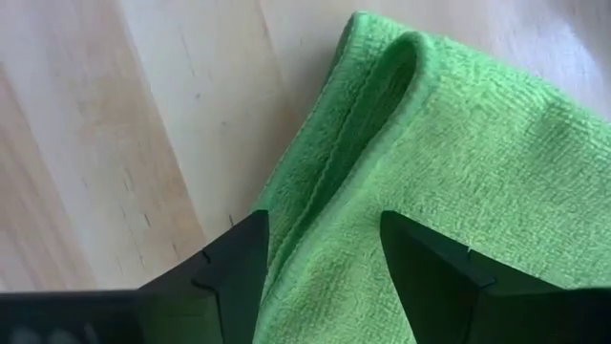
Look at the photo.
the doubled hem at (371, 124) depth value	10 cm.
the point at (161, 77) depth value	11 cm.
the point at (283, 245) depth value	11 cm.
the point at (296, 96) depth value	11 cm.
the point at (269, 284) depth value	11 cm.
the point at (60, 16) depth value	11 cm.
